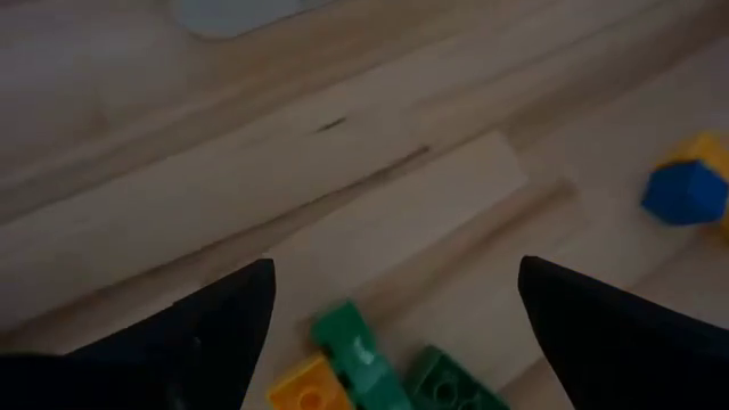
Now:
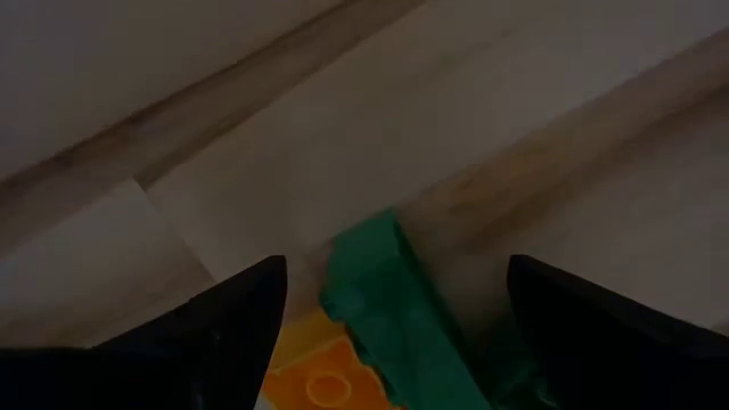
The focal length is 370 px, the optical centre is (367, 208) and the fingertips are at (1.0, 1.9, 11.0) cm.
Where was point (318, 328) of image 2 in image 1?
[303, 363]
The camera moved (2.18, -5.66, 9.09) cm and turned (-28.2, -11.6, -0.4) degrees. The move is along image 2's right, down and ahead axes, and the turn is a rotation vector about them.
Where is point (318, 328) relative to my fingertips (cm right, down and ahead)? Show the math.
Same point in image 1: (303, 363)
Lens distortion: small
Without the rotation = (303, 363) rotated by (28.2, 11.6, 0.4) degrees = (382, 171)
Shift in y = 171 - 328 = -157 px
Pixels from centre = 171 - 208 = -37 px
Depth = (focal length · move down - pixels from centre · move ahead) / shift = (370 · (-5.66) - (-37) · 9.09) / (-157) = (-2094.2 - (-336.33)) / (-157) = -1757.87 / (-157) = 11.2 cm
Right of the camera = (x - centre x) · depth / focal length = (318 - 367) · 11.2 / 370 = -1.5 cm
Down from the camera = (y - centre y) · depth / focal length = (328 - 208) · 11.2 / 370 = 3.6 cm
From the fingertips = (right, down, depth) - fingertips = (-1.5, 3.6, 11.2) - (1.0, 1.9, 11.0) = (-2.5, 1.7, 0.2) cm
Between the fingers? maybe
